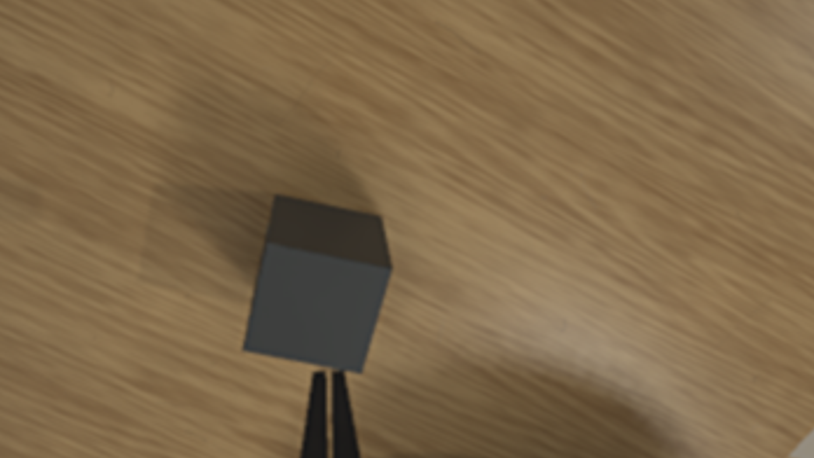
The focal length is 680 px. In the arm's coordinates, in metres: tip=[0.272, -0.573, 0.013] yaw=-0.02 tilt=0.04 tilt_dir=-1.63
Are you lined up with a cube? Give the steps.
Cube: at (319, 286)
Spot straight below the gripper: (327, 279)
Gap right in the image ≈ -0.002 m
Gap up in the image ≈ -0.002 m
Image right, in the arm's axes = (cos(yaw), sin(yaw)) = (cos(-0.02), sin(-0.02)) = (1.000, -0.020)
Image up, in the arm's axes = (-sin(yaw), cos(yaw)) = (0.020, 1.000)
Move = gap right × image right + gap up × image up = -0.002 × (1.000, -0.020) + (-0.002) × (0.020, 1.000) = (-0.002, -0.002) m
Goal = tip + move = (0.272, -0.573) + (-0.002, -0.002) = (0.270, -0.575) m
Distance to move = √((-0.002)² + (-0.002)²) = 0.003 m
Lined up (within 0.02 m)? 0.003 < 0.02, so yes
